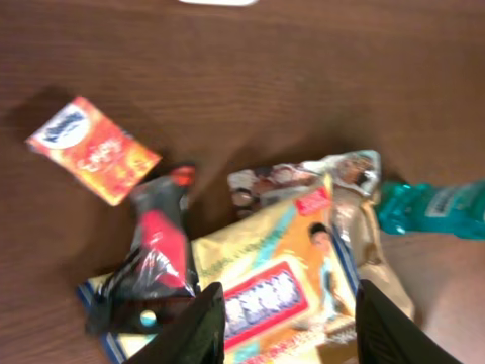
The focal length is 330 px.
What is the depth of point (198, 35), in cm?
31.9
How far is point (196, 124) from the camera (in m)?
0.309
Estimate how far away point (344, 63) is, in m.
0.390
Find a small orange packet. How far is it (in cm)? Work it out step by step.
Position in the image: (82, 141)
Opposite edges: (73, 175), (113, 123)
Apparent size = √((113 − 73)² + (175 − 123)²) = 66 px
Real size ≈ 4.7 cm
Distance = focal length × real size ÷ apparent size = 330 × 4.7 ÷ 66 = 23.5 cm
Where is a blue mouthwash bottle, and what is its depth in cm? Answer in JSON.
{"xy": [475, 210], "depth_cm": 27.8}
